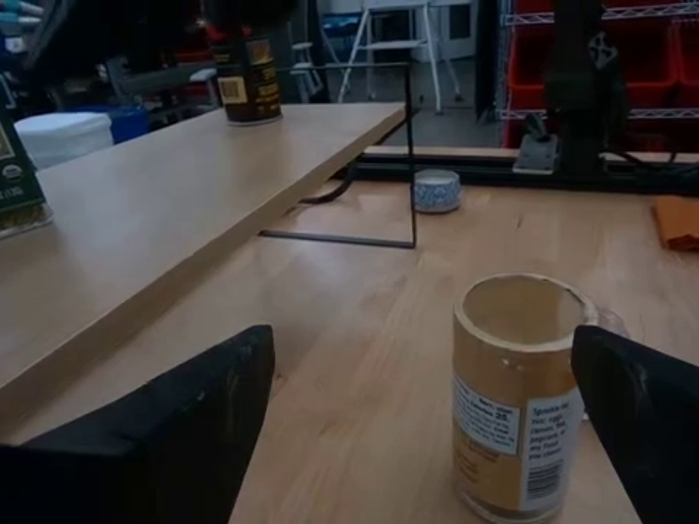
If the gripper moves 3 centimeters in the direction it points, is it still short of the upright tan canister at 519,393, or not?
Yep
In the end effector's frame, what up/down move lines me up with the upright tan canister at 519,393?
It's 5.5 centimeters down in the gripper's frame.
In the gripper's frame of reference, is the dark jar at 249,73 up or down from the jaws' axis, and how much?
It's 7.4 centimeters up.
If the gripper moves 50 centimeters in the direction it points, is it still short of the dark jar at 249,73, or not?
Nope
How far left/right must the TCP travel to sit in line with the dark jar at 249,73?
Estimate: 12.2 centimeters to the left.
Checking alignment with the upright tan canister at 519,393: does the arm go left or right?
Right!
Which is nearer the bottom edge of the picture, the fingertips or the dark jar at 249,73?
The fingertips are closer to the bottom edge than the dark jar at 249,73.
